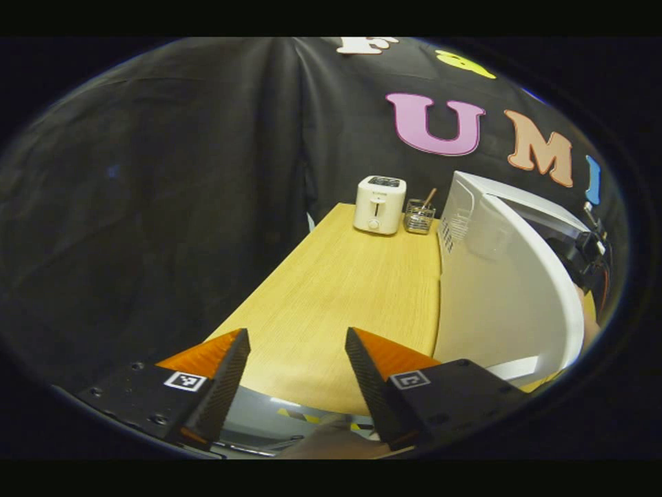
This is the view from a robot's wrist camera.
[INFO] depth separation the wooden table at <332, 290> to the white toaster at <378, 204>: 119 mm
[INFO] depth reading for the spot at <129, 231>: 273 mm
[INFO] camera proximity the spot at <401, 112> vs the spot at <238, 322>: The spot at <238, 322>
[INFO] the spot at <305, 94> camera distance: 566 mm
